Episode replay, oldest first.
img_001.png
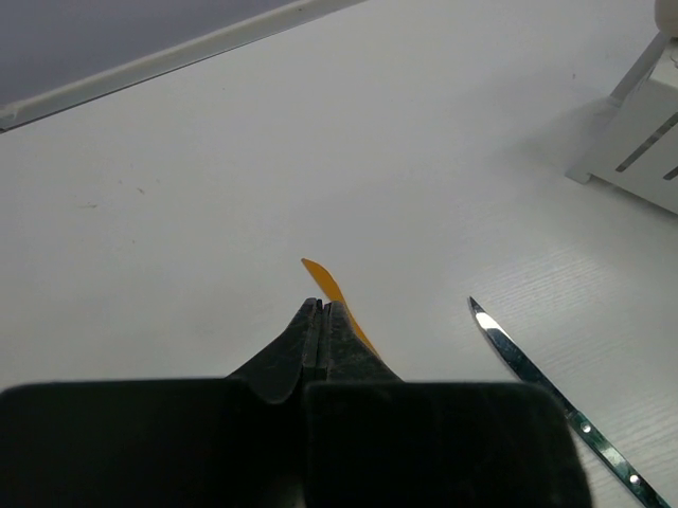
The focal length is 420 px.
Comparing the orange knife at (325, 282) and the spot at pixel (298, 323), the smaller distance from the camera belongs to the spot at pixel (298, 323).
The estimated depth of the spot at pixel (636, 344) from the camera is 34.1 cm.
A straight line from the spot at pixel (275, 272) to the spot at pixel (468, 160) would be 21.6 cm long.
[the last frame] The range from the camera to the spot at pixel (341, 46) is 46.1 cm.
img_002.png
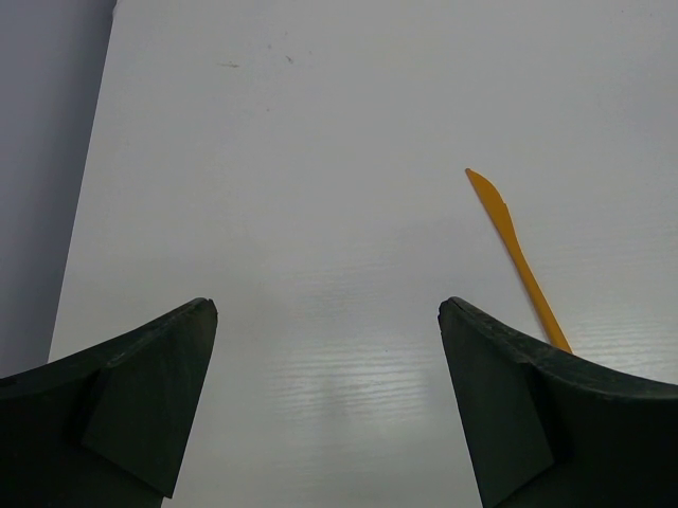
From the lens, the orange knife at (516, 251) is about 27.0 cm away.
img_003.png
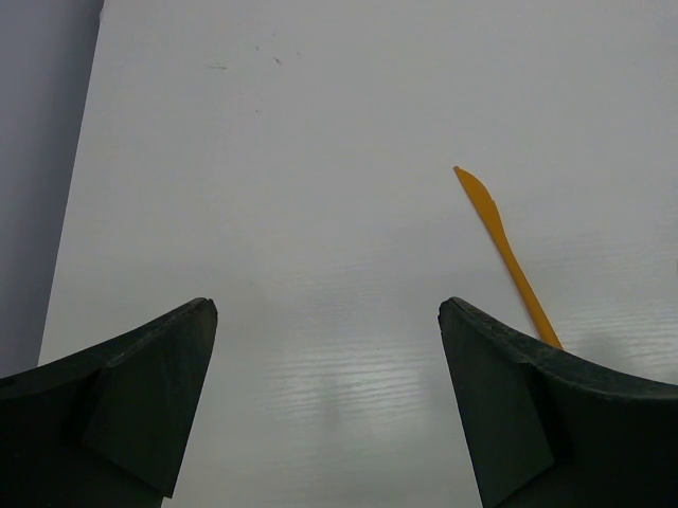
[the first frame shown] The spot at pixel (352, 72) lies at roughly 44.9 cm from the camera.
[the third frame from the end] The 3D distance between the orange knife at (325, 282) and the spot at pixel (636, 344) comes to 26.6 cm.
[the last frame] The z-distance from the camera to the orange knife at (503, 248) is 27.2 cm.
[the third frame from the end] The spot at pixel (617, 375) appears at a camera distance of 33.4 cm.
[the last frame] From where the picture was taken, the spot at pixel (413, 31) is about 35.3 cm away.
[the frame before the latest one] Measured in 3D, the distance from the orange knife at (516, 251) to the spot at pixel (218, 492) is 23.7 cm.
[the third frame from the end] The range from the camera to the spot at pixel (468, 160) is 40.5 cm.
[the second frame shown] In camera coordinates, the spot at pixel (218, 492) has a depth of 24.2 cm.
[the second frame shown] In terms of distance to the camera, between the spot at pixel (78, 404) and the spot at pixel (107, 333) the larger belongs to the spot at pixel (107, 333).
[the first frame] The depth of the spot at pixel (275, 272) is 38.3 cm.
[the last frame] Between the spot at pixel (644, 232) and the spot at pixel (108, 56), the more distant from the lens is the spot at pixel (108, 56).
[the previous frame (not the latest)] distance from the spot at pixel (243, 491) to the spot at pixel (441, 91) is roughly 31.3 cm
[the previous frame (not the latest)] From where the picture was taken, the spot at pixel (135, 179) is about 33.5 cm away.
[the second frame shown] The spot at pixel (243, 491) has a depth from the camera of 24.1 cm.
